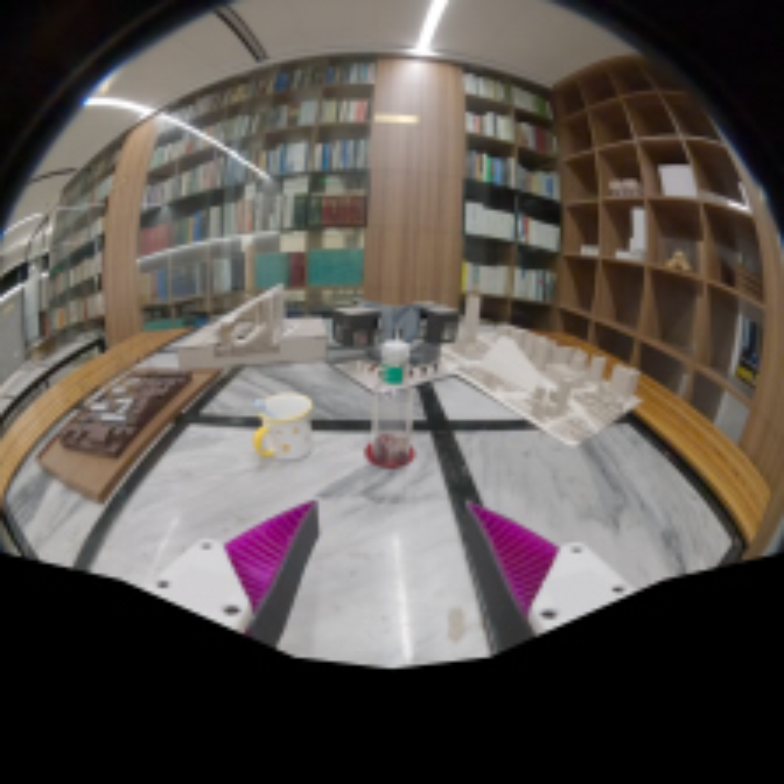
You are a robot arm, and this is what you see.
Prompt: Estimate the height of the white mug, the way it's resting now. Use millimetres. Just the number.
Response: 89

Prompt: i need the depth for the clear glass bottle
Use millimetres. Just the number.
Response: 460

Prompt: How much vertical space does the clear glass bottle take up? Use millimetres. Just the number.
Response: 202

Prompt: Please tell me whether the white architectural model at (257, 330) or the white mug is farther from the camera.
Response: white architectural model

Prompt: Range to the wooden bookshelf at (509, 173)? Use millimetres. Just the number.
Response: 1926

